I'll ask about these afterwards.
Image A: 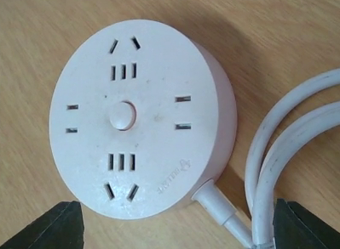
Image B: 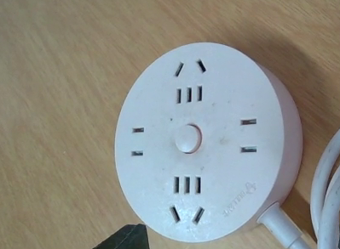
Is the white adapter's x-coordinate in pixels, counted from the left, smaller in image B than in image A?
no
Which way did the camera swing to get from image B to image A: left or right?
right
